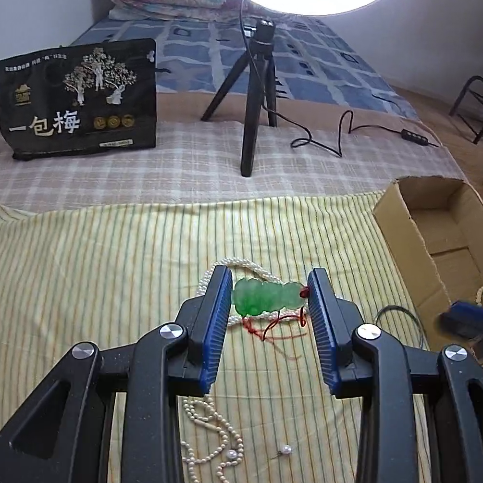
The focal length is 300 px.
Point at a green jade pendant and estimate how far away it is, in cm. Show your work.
Pixel: (254, 297)
Endpoints: (266, 281), (270, 312)
Size in pixels = sqrt((270 - 266)**2 + (312 - 281)**2) = 31 px
Real size ~ 1.3 cm
Depth = focal length * real size / size in pixels = 300 * 1.3 / 31 = 12.6 cm
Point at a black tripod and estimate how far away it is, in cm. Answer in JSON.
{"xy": [257, 56], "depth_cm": 33.9}
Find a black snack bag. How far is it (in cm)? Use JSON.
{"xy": [78, 100], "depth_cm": 30.5}
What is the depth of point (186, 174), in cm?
36.4
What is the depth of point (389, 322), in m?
0.279
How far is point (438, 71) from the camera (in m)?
1.701
